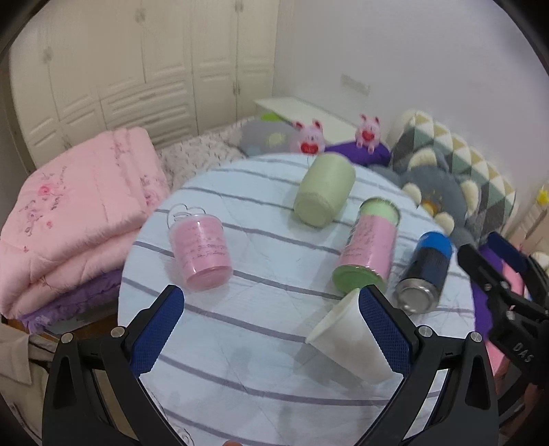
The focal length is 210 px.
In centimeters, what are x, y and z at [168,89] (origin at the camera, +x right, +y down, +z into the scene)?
(-80.4, -108.8, 128.3)

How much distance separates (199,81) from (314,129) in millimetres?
1383

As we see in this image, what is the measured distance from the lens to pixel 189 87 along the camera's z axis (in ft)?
4.505

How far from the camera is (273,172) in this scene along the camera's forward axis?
1.270 feet

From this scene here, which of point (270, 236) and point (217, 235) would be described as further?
point (270, 236)

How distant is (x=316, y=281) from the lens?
248mm

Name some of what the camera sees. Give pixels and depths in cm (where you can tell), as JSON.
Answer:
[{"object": "pink cup", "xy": [202, 252], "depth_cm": 20.5}, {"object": "folded pink quilt", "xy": [79, 213]}, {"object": "round counter", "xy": [261, 360], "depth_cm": 18.2}, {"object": "white cup", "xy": [347, 343], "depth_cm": 15.0}, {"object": "light green cup", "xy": [323, 190], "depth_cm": 27.2}]

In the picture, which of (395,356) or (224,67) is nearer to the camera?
(395,356)

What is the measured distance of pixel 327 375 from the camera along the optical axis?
0.562ft

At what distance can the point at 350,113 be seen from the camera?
48.48 inches

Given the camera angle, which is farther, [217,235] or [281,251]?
[281,251]

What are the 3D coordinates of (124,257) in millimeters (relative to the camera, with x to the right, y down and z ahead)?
(-469, 102, 557)

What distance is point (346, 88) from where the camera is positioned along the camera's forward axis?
1149mm

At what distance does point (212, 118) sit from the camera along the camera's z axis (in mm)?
1691

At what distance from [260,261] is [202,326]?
10.7 cm

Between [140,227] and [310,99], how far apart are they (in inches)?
60.58

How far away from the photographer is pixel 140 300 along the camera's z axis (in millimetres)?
208

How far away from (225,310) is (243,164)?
0.911ft
